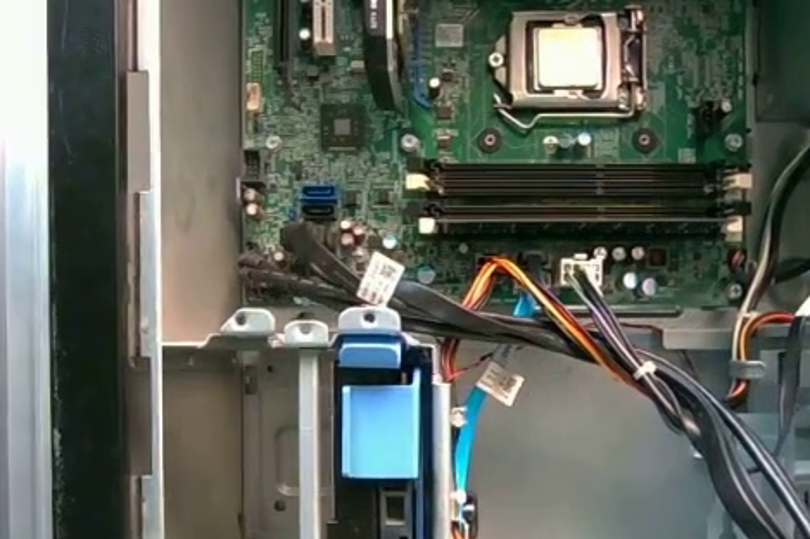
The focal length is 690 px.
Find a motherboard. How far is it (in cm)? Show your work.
Location: (460, 104)
Edges: (244, 128), (748, 128)
Size in pixels = 748 − 244 = 504 px
True size ≈ 24.5 cm
Distance from the camera = focal length × true size / size in pixels = 690 × 24.5 / 504 = 33.5 cm
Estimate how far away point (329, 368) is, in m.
0.199
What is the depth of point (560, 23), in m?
0.326
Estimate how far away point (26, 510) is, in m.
0.353
